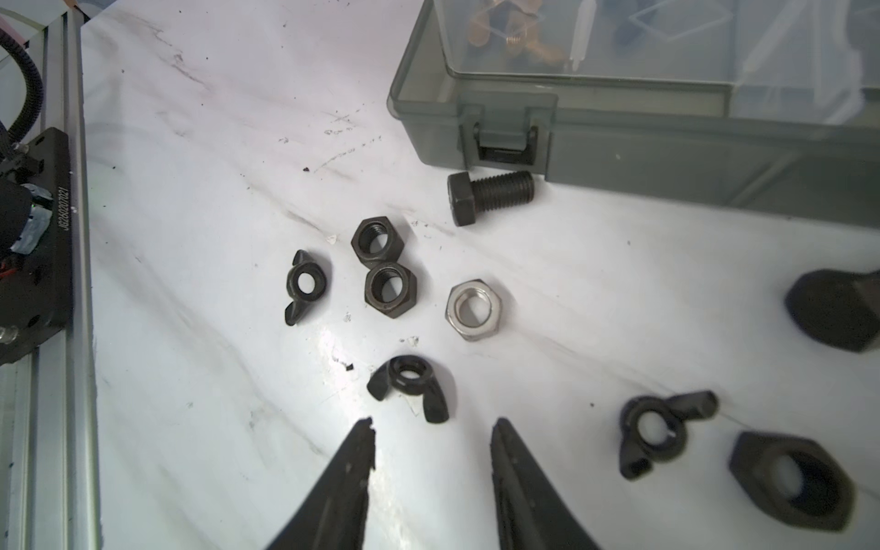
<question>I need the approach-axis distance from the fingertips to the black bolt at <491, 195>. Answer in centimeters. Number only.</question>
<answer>8.3</answer>
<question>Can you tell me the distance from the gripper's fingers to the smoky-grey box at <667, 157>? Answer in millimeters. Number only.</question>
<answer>127</answer>
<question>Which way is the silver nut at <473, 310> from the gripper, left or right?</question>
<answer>right</answer>
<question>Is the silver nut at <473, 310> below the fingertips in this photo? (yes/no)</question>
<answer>No</answer>
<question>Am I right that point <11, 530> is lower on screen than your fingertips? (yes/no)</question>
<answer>Yes</answer>
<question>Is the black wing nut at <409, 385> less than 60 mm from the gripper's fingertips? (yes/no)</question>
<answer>Yes</answer>
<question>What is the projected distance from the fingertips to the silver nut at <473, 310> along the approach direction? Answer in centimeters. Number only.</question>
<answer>6.0</answer>
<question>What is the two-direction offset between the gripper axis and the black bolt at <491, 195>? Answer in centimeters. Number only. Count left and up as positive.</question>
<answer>-3.2, 4.7</answer>
